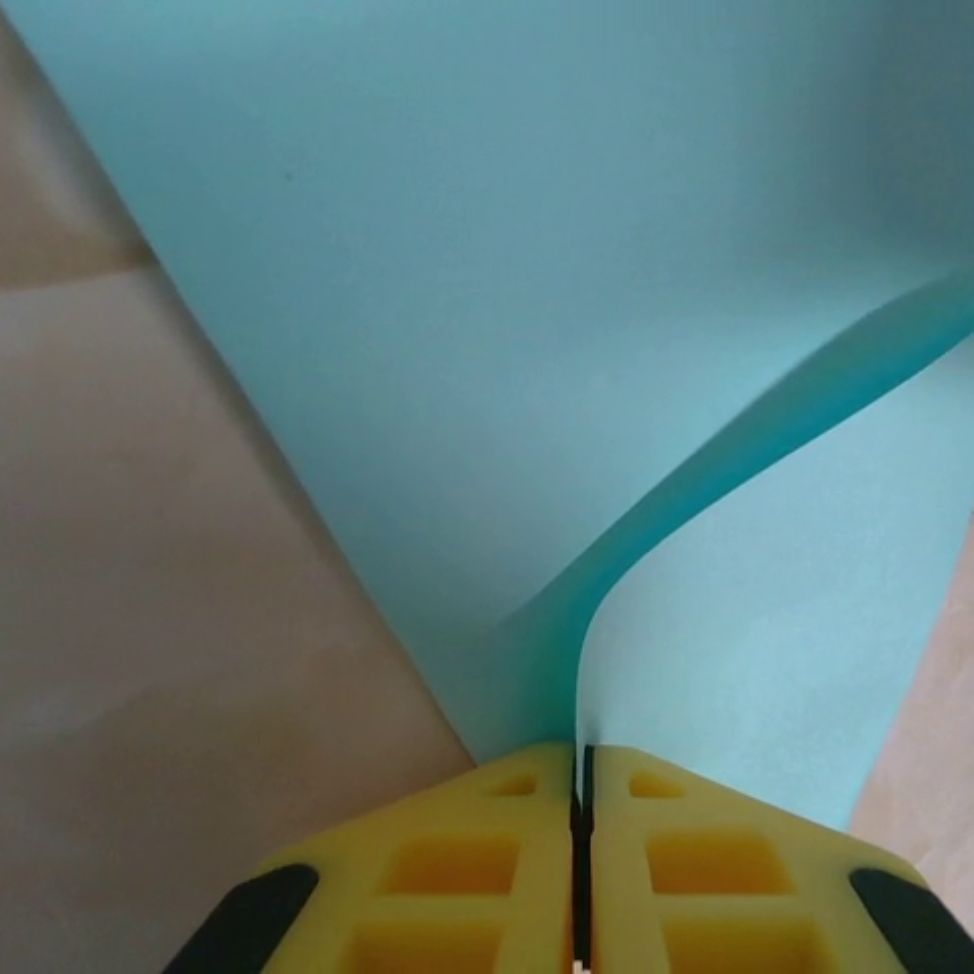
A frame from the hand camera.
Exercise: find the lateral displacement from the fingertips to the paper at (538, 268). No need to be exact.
left 5 mm
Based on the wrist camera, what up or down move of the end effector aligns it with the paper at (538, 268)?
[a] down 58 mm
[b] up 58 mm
[b] up 58 mm
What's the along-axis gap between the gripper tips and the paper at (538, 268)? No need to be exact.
9 mm
